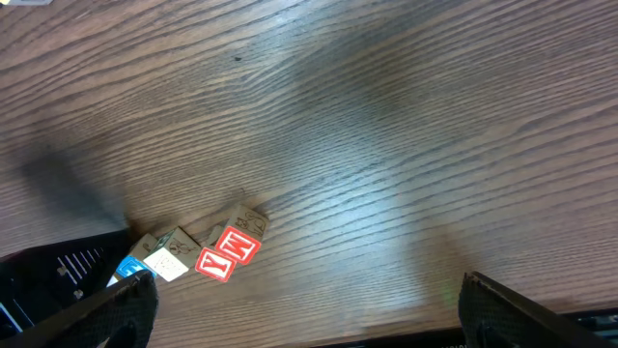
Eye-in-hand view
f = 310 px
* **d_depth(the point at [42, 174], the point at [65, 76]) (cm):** 5
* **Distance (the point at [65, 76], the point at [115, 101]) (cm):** 4
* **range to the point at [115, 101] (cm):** 23
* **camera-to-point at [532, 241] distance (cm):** 25
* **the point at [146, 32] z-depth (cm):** 21
